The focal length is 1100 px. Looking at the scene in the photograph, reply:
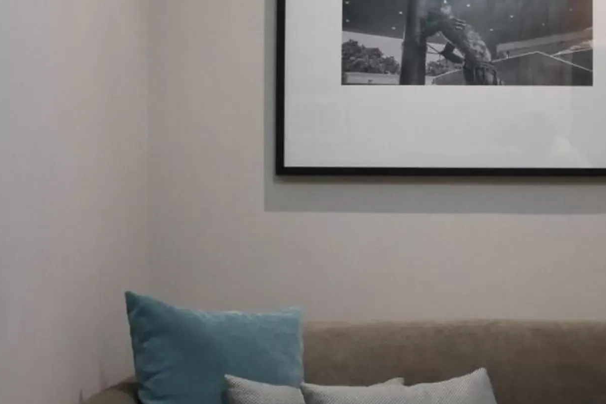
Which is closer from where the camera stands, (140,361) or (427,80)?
(140,361)

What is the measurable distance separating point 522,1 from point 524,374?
1142mm

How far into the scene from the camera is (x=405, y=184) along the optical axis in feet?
11.0

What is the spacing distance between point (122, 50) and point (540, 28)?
122 cm

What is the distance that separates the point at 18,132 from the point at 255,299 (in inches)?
45.6

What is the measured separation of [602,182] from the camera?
3272 mm

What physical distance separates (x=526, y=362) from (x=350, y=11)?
1.19 meters

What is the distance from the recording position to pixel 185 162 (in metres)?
3.44

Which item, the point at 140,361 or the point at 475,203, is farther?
the point at 475,203

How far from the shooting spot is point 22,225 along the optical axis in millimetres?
2440

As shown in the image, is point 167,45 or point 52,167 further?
point 167,45

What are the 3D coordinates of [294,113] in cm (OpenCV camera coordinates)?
(-2, -27, 338)

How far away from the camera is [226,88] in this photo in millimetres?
3439

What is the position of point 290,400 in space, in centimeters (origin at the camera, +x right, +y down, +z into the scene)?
(-3, 47, 262)

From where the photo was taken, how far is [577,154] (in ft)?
10.7

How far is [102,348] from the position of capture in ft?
9.78

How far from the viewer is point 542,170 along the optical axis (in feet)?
10.7

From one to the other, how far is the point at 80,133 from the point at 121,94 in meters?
0.39

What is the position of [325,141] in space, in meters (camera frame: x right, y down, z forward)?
(0.07, -0.18, 3.37)

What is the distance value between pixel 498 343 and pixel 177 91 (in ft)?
4.12

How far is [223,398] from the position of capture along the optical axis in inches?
104
